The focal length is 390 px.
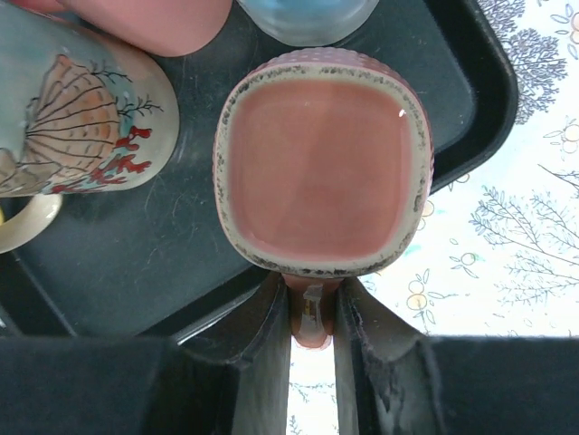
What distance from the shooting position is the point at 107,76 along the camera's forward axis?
0.19m

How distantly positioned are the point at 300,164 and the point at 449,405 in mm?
67

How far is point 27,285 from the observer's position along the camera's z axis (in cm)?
28.3

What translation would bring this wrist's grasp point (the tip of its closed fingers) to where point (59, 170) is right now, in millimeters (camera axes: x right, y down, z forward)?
(-108, -40, 25)

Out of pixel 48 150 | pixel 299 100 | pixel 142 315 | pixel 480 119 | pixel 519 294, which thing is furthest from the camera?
pixel 142 315

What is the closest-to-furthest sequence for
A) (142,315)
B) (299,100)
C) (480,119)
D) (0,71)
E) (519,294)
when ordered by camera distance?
(299,100)
(0,71)
(480,119)
(519,294)
(142,315)

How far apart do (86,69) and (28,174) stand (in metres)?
0.05

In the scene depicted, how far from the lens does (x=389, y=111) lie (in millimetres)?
85

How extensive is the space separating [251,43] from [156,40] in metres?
0.06

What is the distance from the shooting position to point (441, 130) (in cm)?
22.5

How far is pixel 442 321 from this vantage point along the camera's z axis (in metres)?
0.25

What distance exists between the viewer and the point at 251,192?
0.09m

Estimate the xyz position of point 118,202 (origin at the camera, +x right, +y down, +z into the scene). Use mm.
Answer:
(-113, -10, 267)

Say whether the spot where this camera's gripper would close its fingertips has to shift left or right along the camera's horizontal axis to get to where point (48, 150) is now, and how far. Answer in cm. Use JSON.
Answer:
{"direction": "left", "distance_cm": 10.5}

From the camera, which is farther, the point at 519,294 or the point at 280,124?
the point at 519,294

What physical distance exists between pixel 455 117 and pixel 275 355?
0.629 ft

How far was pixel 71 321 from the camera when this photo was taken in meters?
0.29

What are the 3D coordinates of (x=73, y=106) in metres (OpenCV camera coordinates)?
(-0.088, -0.045, 0.165)

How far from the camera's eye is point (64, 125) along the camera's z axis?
0.532ft

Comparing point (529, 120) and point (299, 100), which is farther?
point (529, 120)

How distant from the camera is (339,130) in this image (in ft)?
0.29

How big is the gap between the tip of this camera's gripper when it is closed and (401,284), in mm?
118

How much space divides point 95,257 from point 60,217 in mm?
36

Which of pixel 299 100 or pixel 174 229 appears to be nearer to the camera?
pixel 299 100

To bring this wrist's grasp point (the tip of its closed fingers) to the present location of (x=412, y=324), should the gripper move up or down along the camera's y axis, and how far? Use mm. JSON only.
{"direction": "down", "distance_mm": 50}

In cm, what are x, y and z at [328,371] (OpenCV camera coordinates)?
(2.7, 10.5, 26.4)

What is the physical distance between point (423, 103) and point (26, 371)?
23.0cm
